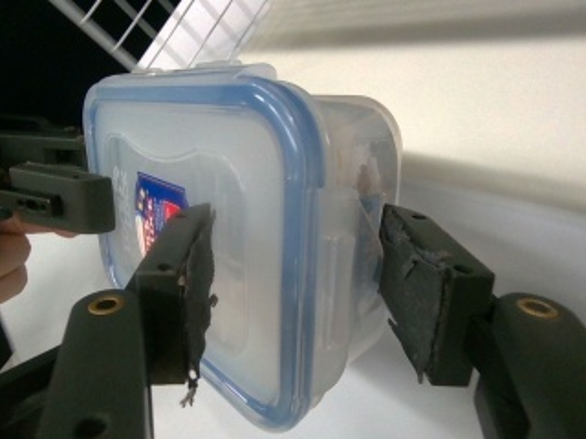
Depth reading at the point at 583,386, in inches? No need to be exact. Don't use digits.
two inches
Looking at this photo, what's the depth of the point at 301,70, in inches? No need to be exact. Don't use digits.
eleven inches
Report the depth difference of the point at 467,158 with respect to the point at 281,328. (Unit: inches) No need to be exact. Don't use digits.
four inches
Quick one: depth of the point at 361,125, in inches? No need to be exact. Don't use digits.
four inches
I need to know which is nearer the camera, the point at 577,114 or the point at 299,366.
the point at 299,366
